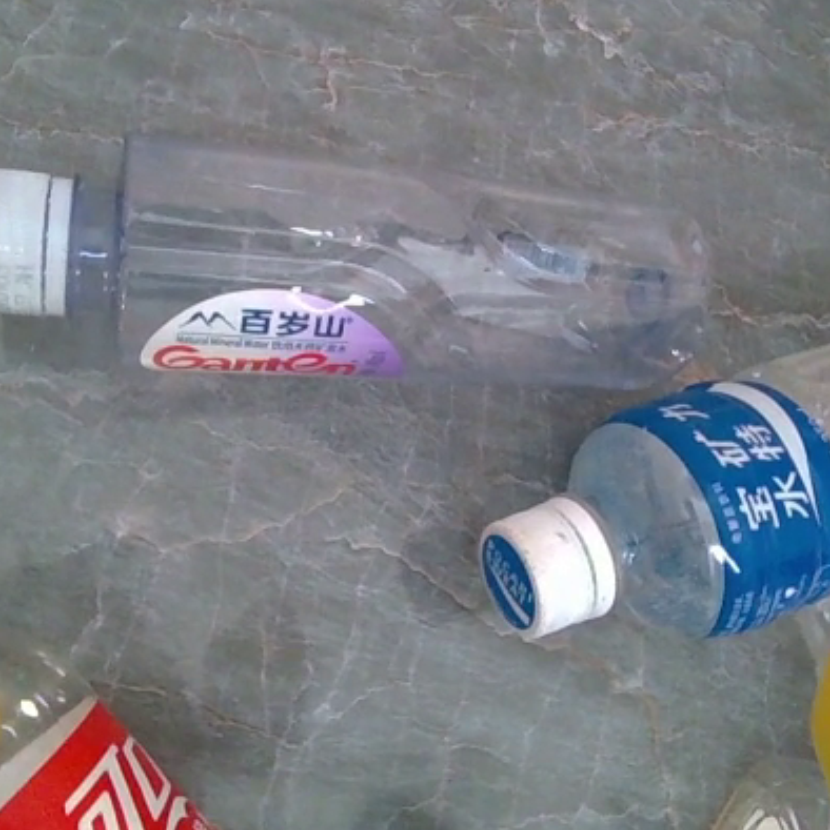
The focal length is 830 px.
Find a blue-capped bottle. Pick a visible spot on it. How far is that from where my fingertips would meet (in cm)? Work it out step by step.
Where the fingertips would meet: pixel (402, 683), depth: about 9.4 cm
Blue-capped bottle: pixel (723, 502), depth: about 19.6 cm
Ahead = object depth - fingertip depth = 19.6 - 9.4 = 10.2 cm
Right of the fingertips: about 7.7 cm
Down from the fingertips: about -0.5 cm
Straight-line distance = sqrt(ahead^2 + right^2 + down^2) = sqrt(10.2^2 + 7.7^2 + (-0.5)^2) = 12.8 cm
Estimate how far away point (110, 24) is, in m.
0.237
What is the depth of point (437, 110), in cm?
26.7
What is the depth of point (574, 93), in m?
0.288
